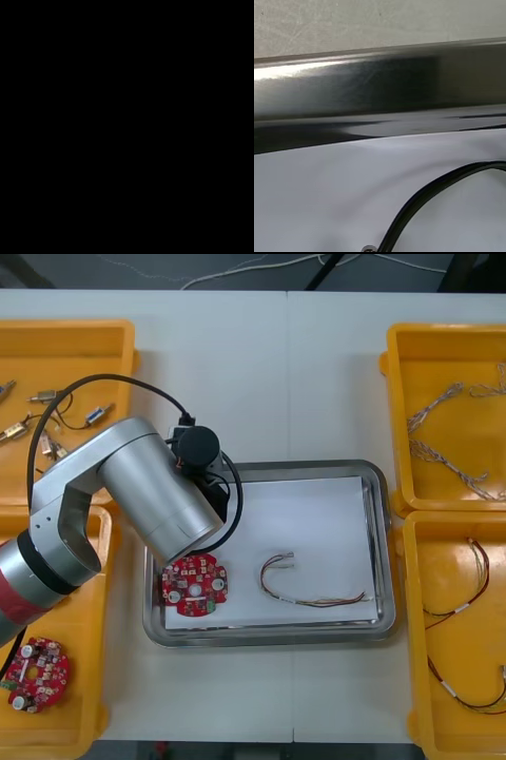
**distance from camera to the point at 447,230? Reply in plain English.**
The depth is 11.0 centimetres.

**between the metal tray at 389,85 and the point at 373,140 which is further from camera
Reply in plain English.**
The point at 373,140 sits farther back.

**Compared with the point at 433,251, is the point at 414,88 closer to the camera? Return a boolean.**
True

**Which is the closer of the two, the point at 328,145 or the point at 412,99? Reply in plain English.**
The point at 412,99 is closer to the camera.

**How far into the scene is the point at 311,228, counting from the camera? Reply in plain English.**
Roughly 10.9 centimetres.

